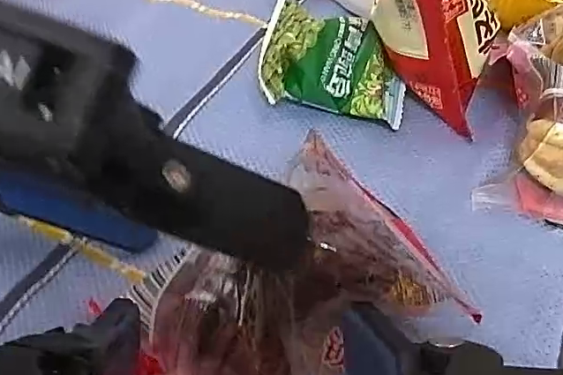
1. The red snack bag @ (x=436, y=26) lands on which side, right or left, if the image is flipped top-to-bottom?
right
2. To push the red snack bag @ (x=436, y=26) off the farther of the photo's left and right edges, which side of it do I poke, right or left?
right
